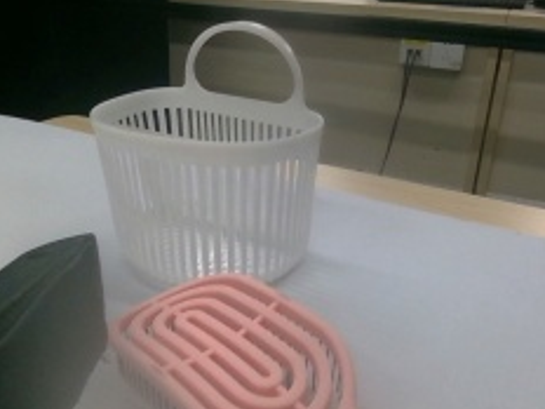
[request] Give me the range from the camera to pixel column 485, row 278.
A. 31cm B. 9cm C. 16cm D. 5cm
[reply] A. 31cm
[request] What's the distance to pixel column 381, row 379 from the camera position?
A. 47cm B. 23cm
[reply] B. 23cm
[request] Tell me how far into the scene the brush located at column 261, row 393 sits, measured from the camera.
A. 19cm B. 11cm
[reply] A. 19cm
[request] Estimate, in the real 3D scene, the distance from the brush located at column 261, row 393 to the basket located at column 207, row 184.
A. 16cm B. 11cm C. 23cm
[reply] B. 11cm
[request] What's nearer the camera in this picture, pixel column 412, row 177 or the basket located at column 207, row 184?
A. pixel column 412, row 177 B. the basket located at column 207, row 184
[reply] B. the basket located at column 207, row 184
[request] What depth does the camera see pixel column 186, row 238 at?
A. 100cm B. 28cm C. 53cm D. 15cm
[reply] B. 28cm
